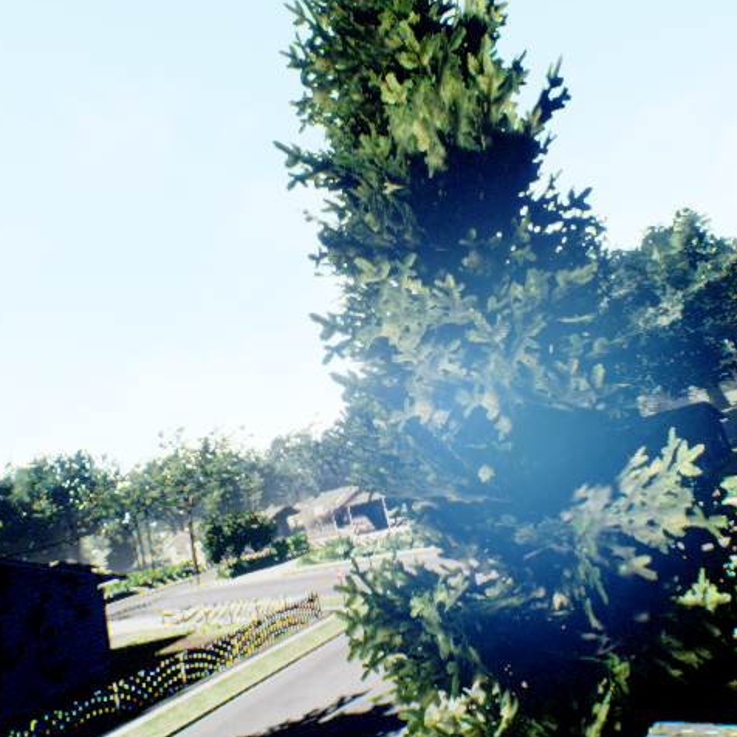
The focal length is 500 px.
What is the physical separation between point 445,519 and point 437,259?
4.40 meters

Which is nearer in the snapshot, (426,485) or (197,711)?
(426,485)

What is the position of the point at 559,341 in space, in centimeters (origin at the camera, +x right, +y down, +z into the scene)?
(289, -40, 735)

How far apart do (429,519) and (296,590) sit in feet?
102

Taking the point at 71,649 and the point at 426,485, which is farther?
the point at 71,649

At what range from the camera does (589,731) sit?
5.29 metres

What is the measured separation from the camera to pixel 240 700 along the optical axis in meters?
16.2

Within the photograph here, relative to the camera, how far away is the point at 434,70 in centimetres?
838

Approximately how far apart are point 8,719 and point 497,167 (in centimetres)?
2511

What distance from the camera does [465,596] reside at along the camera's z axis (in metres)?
6.90

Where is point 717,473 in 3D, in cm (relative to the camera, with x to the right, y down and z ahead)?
(586, 175, 800)

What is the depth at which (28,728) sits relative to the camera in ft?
49.9

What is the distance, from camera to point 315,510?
62.8 m

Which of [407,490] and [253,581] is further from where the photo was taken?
[253,581]

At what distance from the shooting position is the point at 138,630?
35.3m

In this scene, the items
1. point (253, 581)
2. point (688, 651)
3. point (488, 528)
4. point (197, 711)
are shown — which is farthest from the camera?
point (253, 581)

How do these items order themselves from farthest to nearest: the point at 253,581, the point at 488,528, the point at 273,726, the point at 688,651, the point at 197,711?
the point at 253,581
the point at 197,711
the point at 273,726
the point at 488,528
the point at 688,651

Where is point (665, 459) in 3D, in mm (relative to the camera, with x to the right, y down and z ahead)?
(3598, 1098, 5809)

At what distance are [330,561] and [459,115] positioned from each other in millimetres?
44384

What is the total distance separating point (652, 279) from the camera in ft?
177

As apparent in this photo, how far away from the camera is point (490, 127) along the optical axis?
7.41 m

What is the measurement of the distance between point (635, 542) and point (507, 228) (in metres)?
5.52

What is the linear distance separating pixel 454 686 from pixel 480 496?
105 inches
